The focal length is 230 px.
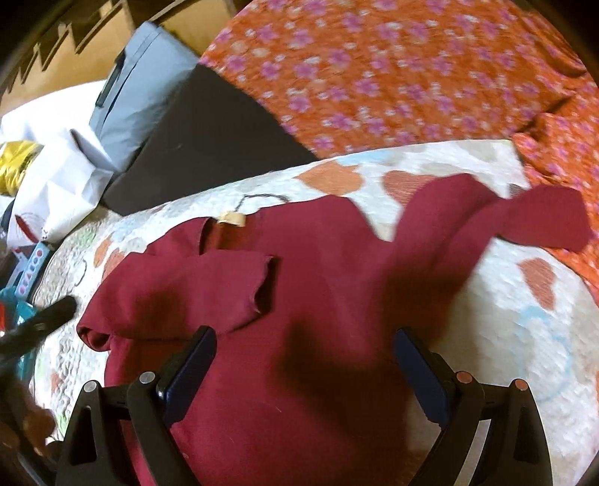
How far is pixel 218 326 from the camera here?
0.197 meters

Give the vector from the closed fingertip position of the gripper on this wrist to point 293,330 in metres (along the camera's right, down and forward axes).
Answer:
(-0.007, 0.015, 0.049)

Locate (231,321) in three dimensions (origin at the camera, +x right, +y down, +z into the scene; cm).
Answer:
(-6.2, 5.0, 19.5)

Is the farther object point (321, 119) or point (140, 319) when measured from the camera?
point (321, 119)

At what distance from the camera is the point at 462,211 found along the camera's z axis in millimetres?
150

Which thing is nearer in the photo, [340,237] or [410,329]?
[410,329]

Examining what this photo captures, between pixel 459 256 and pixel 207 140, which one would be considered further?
pixel 207 140

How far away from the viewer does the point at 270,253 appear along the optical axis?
0.768ft

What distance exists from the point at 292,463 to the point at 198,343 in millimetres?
114

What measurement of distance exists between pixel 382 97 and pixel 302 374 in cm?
38.5

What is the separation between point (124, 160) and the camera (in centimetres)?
41.4

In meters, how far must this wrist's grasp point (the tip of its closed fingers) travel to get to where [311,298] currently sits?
0.061

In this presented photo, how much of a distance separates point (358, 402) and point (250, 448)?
0.290ft

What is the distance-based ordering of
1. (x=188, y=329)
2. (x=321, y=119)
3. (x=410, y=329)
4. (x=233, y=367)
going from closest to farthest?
(x=410, y=329), (x=233, y=367), (x=188, y=329), (x=321, y=119)

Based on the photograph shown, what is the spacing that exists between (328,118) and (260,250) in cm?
25.3

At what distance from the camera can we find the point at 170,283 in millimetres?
219

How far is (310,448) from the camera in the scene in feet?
0.402

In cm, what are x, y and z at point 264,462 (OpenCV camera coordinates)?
(-2.7, 14.3, 12.0)

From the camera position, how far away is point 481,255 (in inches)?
5.96

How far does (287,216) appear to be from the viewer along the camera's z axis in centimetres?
25.7

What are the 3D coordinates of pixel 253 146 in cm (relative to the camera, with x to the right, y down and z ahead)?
(-8.6, -21.4, 37.2)

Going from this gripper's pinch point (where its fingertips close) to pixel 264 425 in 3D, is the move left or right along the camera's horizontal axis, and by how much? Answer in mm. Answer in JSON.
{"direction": "left", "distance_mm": 29}

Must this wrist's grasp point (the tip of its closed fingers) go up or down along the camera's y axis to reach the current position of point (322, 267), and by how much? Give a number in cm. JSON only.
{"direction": "up", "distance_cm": 3.4}

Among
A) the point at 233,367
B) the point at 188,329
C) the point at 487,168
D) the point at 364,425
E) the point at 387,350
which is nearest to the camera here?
the point at 364,425

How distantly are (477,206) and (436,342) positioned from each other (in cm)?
11.9

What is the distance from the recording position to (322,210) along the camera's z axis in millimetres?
235

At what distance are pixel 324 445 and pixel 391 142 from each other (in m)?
0.424
